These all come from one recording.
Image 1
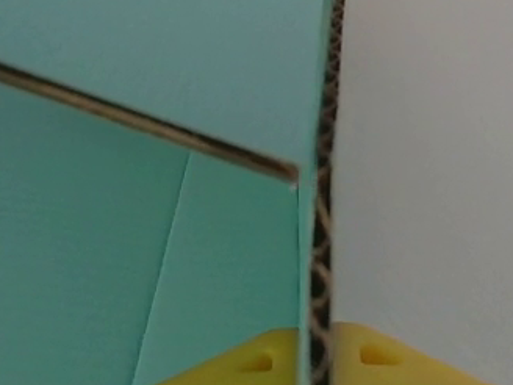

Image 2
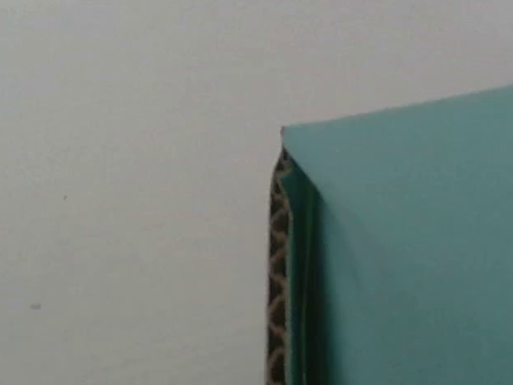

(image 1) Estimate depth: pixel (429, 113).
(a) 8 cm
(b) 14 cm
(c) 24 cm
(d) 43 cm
(c) 24 cm

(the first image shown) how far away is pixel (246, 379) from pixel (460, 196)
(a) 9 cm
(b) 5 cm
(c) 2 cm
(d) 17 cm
(d) 17 cm

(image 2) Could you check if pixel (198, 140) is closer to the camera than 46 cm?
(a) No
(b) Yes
(b) Yes

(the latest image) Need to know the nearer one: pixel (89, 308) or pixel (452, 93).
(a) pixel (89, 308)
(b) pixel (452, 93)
(a) pixel (89, 308)

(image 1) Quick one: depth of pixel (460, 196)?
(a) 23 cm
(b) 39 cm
(a) 23 cm

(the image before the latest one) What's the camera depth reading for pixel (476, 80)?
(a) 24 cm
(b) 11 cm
(a) 24 cm

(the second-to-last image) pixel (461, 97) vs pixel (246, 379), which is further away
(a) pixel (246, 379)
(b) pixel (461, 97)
(b) pixel (461, 97)

